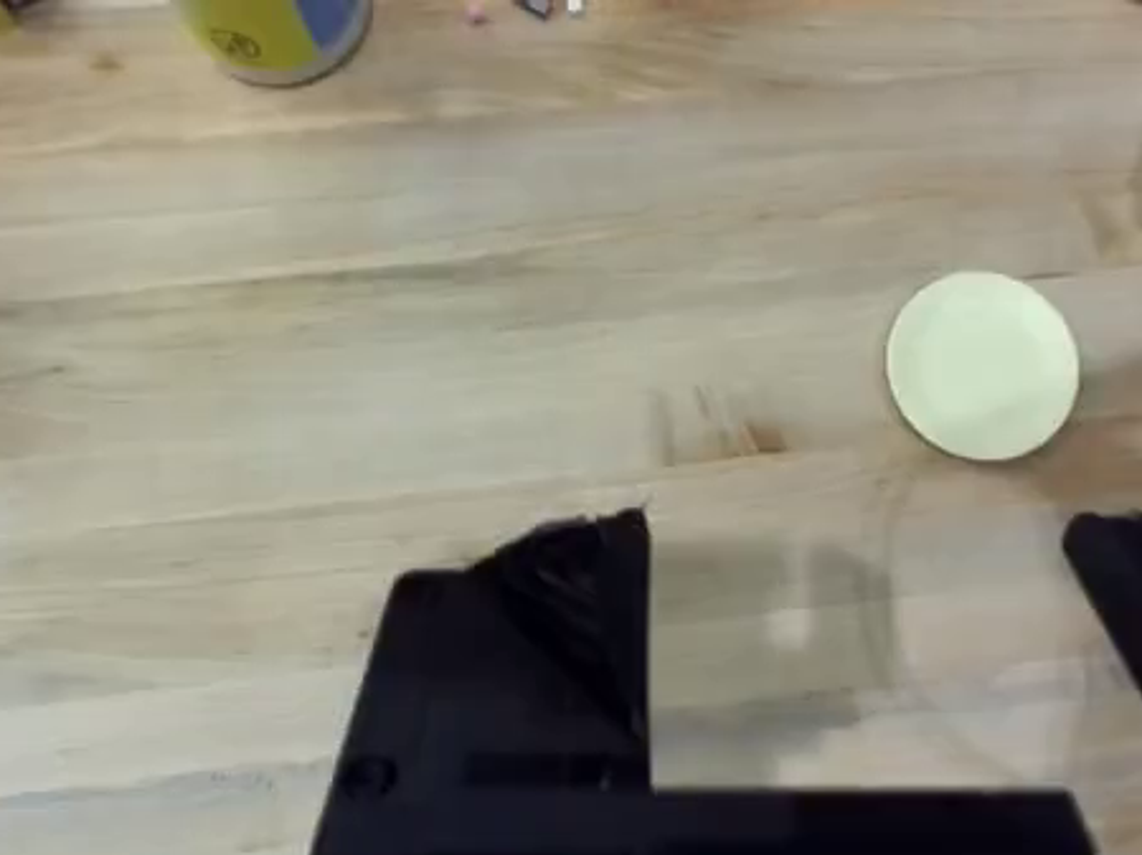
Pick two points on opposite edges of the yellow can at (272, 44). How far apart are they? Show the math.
Actual size ≈ 8.9 cm
Edges: (201, 44), (361, 44)
Size in pixels = 361 − 201 = 160 px
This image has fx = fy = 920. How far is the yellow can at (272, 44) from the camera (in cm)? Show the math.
Depth = focal length × actual size / size in pixels = 920 × 8.9 / 160 = 51.2 cm
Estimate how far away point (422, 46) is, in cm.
57.4
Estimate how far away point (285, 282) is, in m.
0.55
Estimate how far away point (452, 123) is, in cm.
56.7
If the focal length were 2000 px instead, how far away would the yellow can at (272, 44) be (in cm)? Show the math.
Depth = focal length × actual size / size in pixels = 2000 × 8.9 / 160 = 111.2 cm
